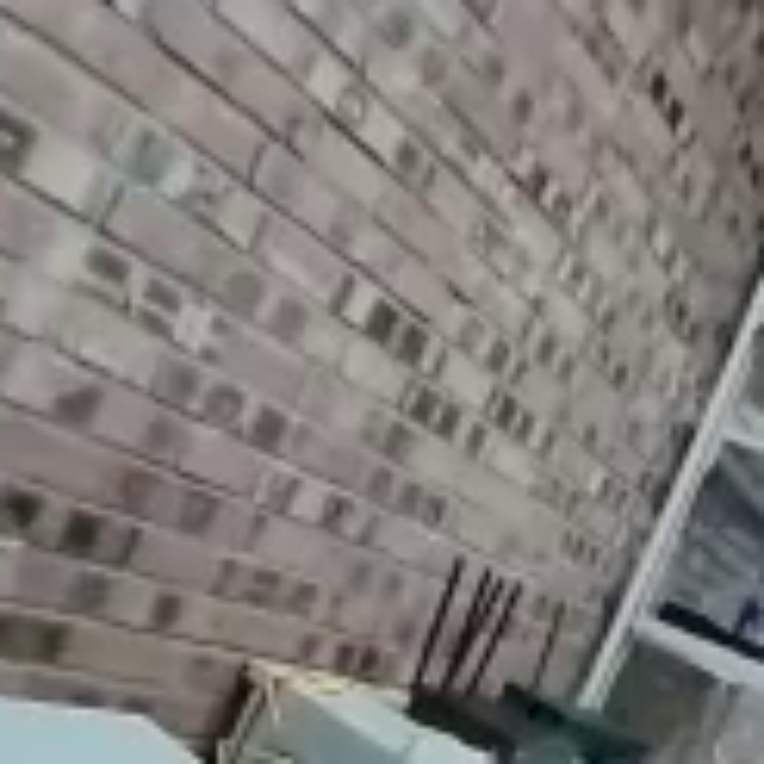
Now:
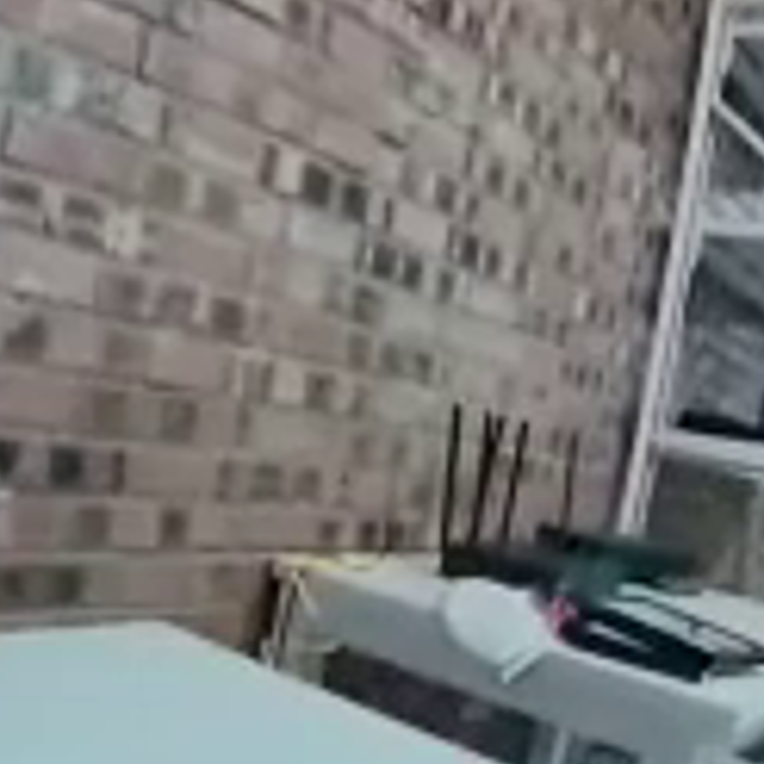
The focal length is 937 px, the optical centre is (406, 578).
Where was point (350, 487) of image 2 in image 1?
[340, 609]
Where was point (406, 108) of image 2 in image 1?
[482, 268]
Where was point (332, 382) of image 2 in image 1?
[349, 507]
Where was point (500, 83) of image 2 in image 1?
[573, 262]
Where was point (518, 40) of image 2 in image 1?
[600, 226]
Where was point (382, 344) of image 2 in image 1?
[404, 482]
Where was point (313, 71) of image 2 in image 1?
[406, 215]
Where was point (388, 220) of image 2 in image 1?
[438, 368]
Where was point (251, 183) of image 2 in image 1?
[322, 306]
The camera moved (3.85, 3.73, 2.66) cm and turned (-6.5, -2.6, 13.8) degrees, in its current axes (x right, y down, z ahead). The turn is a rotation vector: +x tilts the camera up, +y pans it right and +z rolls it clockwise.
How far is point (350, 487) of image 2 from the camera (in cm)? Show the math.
Same point in image 1: (340, 609)
Lens distortion: small
With the camera's turn undone = (340, 609) rotated by (6.5, 2.6, -13.8) degrees = (379, 513)
Parallax in x = 379 - 350 = 29 px
Pixels from centre = 379 - 406 = -27 px
Depth = (focal length · move right - pixels from centre · move ahead) / parallax = (937 · 3.85 - (-27) · 2.66) / 29 = (3607.45 - (-71.82)) / 29 = 3679.27 / 29 = 126.9 cm
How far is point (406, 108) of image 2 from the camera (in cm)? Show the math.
Same point in image 1: (482, 268)
Lens distortion: too large to triangulate
Depth ≈ 118.3 cm
